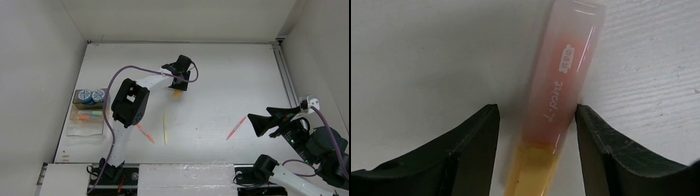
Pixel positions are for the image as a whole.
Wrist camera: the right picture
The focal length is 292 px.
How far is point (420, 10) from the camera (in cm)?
13.1
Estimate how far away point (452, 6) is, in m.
0.131
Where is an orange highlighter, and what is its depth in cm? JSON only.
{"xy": [558, 89], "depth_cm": 14.1}
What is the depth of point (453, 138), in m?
0.097
